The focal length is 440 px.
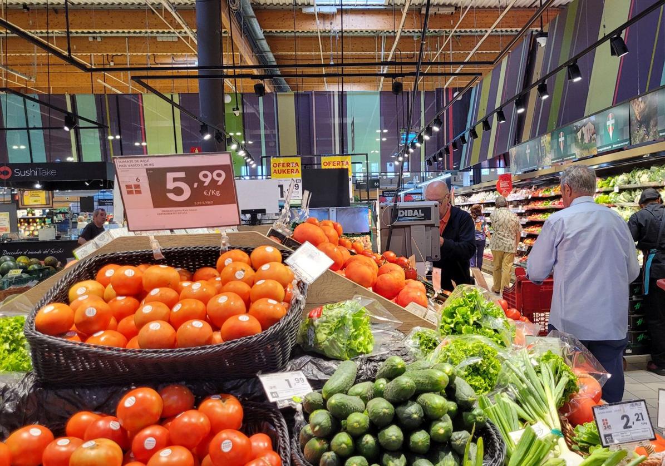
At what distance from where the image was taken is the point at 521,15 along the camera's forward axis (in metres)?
10.8

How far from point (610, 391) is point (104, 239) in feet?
10.4

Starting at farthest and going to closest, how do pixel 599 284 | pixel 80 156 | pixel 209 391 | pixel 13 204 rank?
pixel 80 156 > pixel 13 204 > pixel 599 284 > pixel 209 391

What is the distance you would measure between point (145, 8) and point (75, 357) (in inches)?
431

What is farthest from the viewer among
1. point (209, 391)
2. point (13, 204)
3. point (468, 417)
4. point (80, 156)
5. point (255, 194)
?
point (80, 156)

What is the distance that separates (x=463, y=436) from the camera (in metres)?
1.12

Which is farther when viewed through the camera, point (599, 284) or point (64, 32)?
point (64, 32)

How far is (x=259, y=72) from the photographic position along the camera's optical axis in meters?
13.9

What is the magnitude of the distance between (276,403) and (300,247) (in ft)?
2.26

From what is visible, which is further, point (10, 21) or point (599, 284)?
point (10, 21)

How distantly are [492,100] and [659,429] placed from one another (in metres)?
12.8

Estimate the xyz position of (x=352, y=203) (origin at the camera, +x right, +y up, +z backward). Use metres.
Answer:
(0.48, 0.70, -10.52)

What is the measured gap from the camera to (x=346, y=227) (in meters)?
8.52

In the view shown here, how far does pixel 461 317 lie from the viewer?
191 cm

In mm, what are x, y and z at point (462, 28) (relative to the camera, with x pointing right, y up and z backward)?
(3131, 4917, -10617)

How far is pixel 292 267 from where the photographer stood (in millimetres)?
1749

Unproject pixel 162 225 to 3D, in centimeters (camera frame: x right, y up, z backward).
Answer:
(-73, 3, -190)

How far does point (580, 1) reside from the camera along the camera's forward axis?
8219mm

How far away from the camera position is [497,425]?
4.42 feet

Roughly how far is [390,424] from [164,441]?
0.60 metres

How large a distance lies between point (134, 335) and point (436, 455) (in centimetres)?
105

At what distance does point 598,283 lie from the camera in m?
2.76

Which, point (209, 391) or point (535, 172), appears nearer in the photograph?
point (209, 391)
